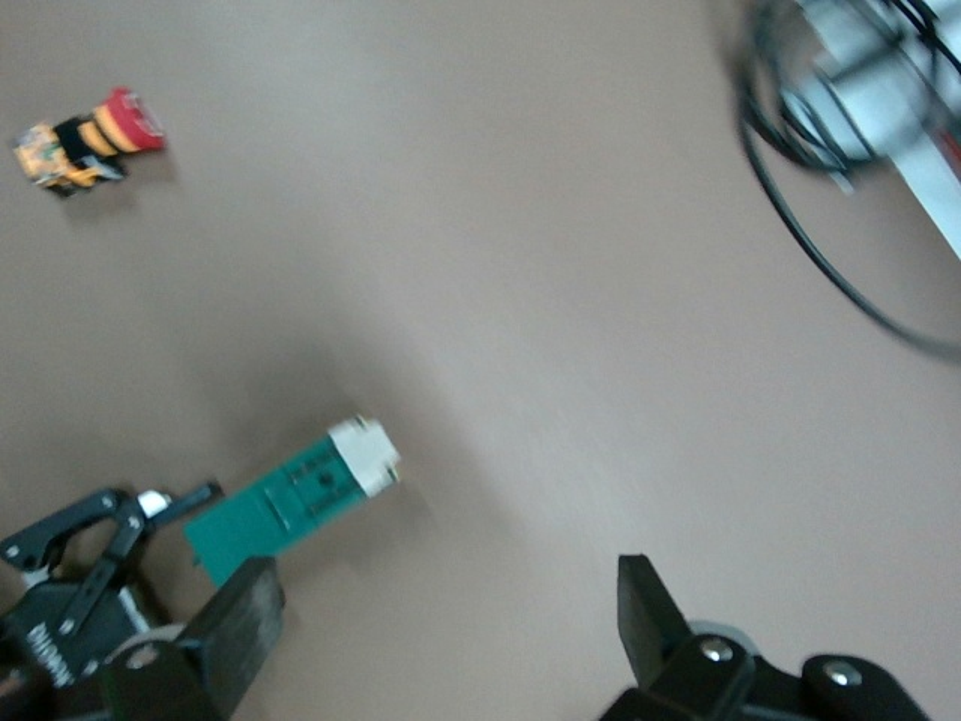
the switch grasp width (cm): 4
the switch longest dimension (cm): 13
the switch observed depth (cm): 33
